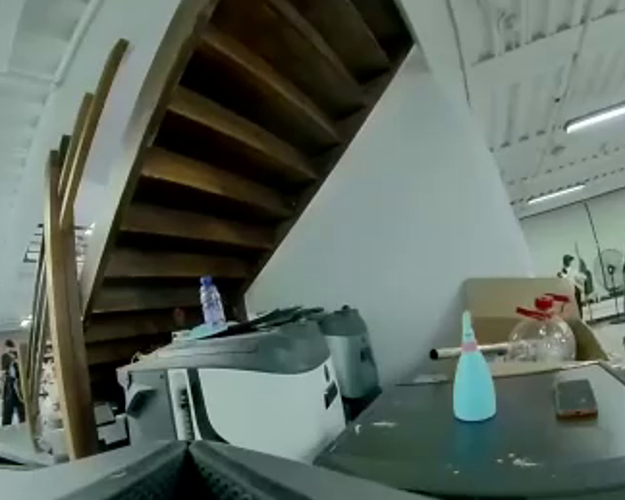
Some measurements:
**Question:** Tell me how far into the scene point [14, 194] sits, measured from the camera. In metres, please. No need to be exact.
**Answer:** 1.60

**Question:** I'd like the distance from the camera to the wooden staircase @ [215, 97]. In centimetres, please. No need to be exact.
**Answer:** 121

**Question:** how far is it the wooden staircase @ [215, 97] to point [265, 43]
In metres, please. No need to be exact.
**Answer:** 0.33

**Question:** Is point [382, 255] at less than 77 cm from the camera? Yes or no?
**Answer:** No

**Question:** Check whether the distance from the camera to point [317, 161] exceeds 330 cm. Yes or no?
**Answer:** No

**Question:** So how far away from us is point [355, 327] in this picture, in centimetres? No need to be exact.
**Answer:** 148

